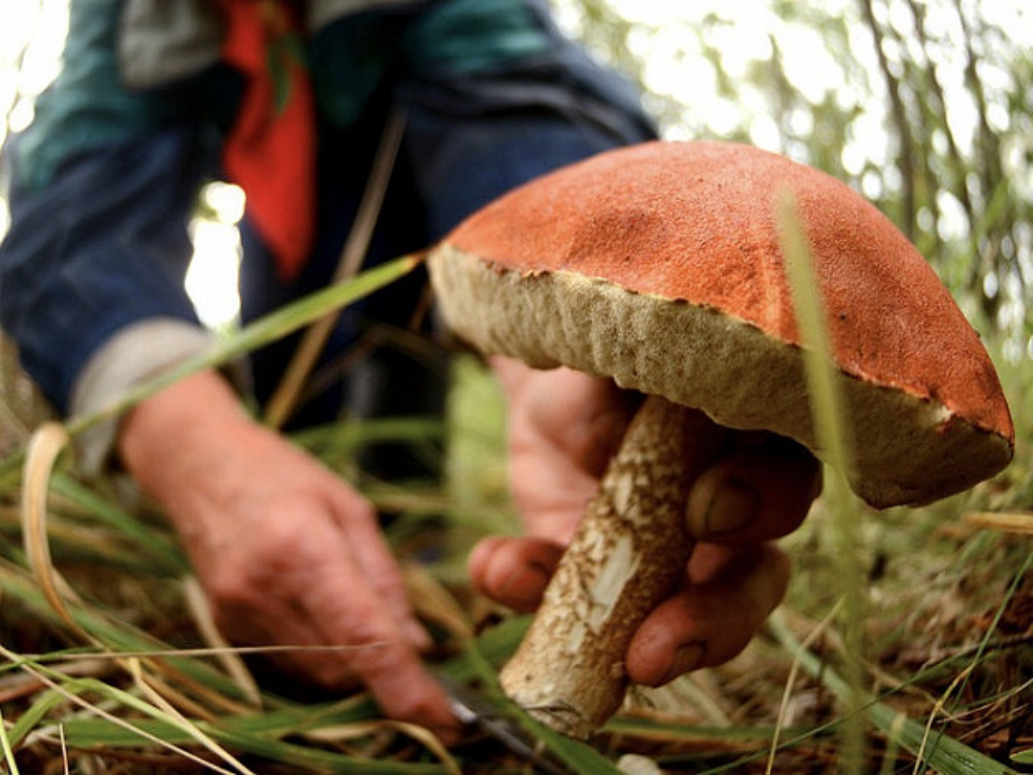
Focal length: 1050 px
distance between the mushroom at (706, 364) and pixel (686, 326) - 0.010 m.
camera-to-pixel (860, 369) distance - 0.220 m.
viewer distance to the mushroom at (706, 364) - 0.226 m.
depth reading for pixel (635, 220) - 0.241 m.
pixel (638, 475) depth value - 0.288 m.
